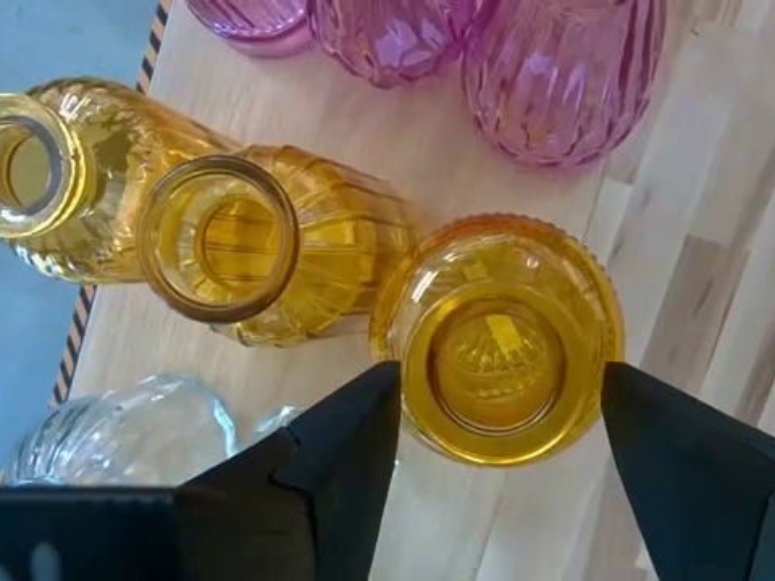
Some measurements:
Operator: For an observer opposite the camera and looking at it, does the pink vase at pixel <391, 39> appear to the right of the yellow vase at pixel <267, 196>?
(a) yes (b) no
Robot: b
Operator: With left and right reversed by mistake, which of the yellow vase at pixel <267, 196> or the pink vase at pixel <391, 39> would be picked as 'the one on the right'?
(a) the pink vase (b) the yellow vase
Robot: b
